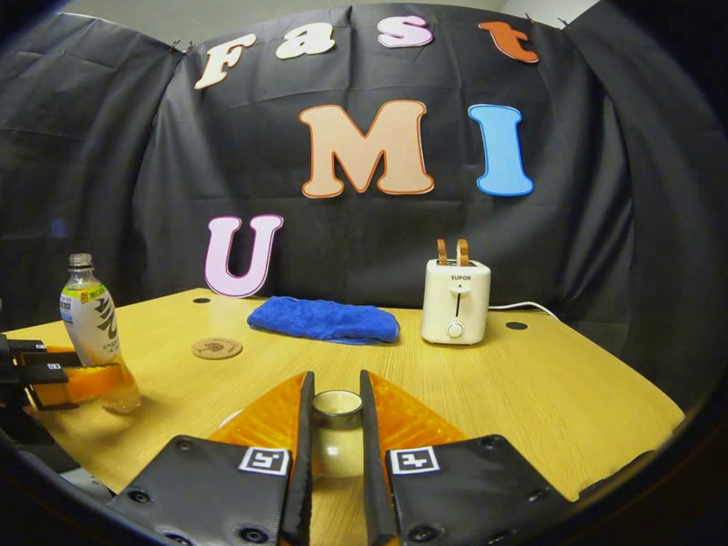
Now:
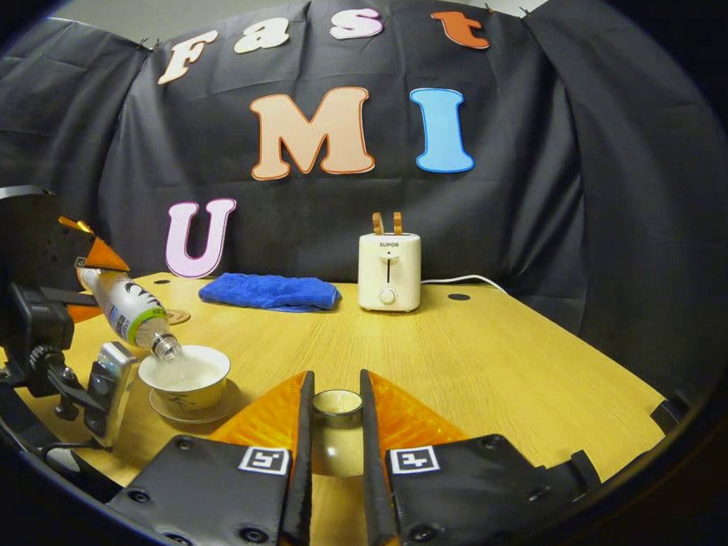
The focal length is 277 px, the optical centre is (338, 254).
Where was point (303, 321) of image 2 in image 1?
[366, 356]
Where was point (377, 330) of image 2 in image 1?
[443, 365]
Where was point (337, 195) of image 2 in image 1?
[394, 217]
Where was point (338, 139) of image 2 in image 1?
[395, 156]
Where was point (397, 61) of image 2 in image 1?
[452, 74]
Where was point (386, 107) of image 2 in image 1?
[445, 124]
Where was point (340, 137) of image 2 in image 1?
[397, 154]
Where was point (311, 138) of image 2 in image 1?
[367, 154]
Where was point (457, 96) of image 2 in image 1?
[515, 114]
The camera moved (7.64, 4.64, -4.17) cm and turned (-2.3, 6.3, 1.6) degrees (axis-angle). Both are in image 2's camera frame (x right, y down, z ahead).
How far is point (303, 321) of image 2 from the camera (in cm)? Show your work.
In image 1: (366, 356)
Lens distortion: too large to triangulate
Estimated depth ≈ 53.1 cm
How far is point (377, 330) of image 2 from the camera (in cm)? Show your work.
In image 1: (443, 365)
Lens distortion: too large to triangulate
Estimated depth ≈ 48.6 cm
